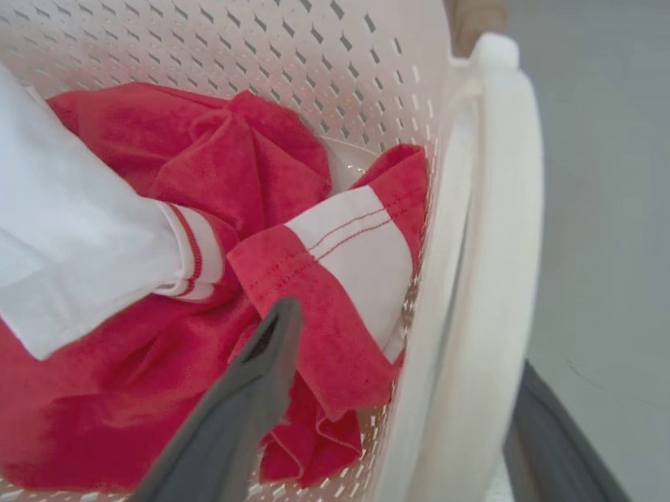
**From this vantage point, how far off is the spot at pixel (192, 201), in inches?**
6 in.

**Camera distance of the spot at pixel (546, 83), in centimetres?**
23 cm.

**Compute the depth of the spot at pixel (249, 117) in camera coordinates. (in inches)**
8 in.

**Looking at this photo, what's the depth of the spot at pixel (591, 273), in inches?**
8 in.

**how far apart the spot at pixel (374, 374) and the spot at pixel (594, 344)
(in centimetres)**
15 cm.

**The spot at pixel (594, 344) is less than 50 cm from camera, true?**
Yes.

